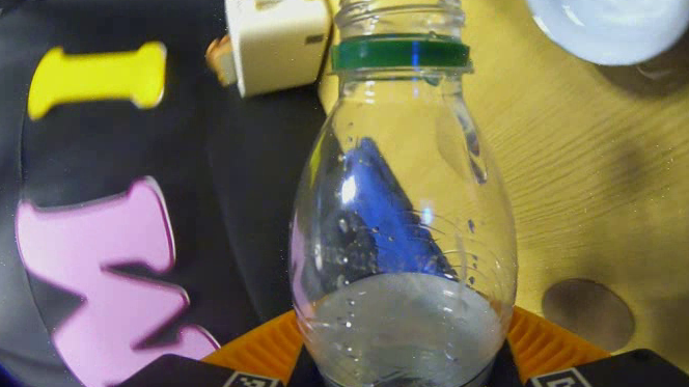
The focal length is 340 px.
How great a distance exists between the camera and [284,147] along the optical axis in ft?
1.659

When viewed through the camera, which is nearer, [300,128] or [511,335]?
[511,335]

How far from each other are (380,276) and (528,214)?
0.223 meters

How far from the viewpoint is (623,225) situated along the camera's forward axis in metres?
0.158

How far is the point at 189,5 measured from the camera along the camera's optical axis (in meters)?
0.498

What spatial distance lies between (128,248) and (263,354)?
41.8cm

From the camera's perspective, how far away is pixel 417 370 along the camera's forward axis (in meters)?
0.080

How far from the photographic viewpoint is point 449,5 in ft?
0.222

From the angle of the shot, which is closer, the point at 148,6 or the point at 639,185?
the point at 639,185

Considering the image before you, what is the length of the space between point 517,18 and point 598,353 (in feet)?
0.725

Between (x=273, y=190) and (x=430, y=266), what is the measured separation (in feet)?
1.382

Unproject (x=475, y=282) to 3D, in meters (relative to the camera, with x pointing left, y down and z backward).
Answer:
(-0.032, 0.027, -0.077)

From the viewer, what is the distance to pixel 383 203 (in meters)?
0.074

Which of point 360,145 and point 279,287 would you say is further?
point 279,287

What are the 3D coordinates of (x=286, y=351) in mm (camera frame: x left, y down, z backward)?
(21, 60, -98)

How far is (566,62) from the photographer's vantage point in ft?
0.506

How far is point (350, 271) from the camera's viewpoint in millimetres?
79
